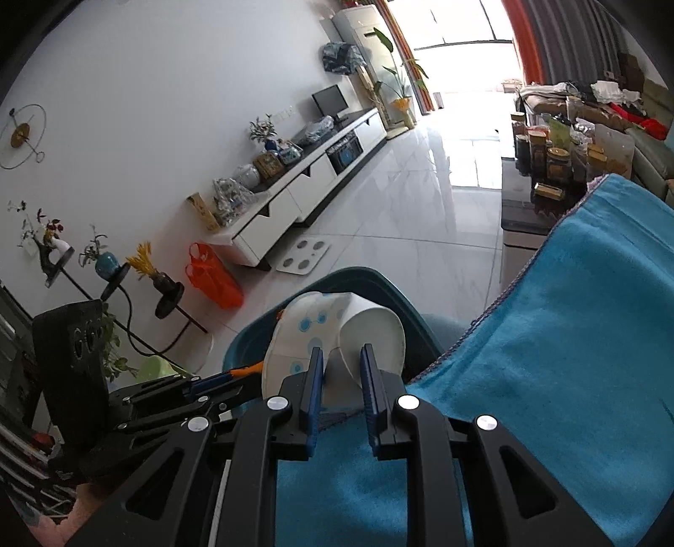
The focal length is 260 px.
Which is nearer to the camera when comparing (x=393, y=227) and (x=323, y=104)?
(x=393, y=227)

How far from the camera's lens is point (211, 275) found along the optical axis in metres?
1.352

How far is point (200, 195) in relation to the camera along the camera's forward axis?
142.0 centimetres

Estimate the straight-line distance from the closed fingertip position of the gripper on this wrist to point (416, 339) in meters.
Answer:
0.104

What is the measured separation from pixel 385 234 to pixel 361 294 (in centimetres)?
119.6

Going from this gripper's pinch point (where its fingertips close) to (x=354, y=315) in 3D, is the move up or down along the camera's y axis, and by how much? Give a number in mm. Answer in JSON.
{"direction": "up", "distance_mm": 25}

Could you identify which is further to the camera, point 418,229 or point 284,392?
point 418,229

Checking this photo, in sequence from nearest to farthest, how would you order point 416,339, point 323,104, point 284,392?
point 284,392 → point 416,339 → point 323,104

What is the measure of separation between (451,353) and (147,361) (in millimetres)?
1420

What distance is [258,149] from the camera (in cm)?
167.1

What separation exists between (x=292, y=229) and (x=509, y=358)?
1.844 metres

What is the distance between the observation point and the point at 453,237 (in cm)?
119.4

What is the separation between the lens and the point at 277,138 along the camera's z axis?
1.751 m

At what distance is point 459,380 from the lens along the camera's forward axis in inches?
4.51

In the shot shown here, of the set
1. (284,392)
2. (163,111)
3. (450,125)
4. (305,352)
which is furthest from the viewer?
(450,125)

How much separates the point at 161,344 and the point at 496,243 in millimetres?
2003

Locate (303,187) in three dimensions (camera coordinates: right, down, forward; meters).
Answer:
(-0.250, -0.714, 1.660)

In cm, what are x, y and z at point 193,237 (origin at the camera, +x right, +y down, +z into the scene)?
(-93.6, -34.7, 144.0)

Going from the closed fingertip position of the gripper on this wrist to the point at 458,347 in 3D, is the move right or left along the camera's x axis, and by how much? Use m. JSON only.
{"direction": "right", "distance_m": 0.063}

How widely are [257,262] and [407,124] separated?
2.370m

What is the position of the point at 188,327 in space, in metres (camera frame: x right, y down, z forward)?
(-0.996, 0.236, 1.488)

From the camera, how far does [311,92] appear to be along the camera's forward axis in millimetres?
1911

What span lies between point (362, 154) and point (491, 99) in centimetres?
223.3

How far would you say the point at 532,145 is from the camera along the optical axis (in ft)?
1.947

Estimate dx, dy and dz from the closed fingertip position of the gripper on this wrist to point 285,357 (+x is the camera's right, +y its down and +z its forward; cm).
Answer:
(-3.4, 0.4, 2.5)

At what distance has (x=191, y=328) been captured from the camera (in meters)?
1.500
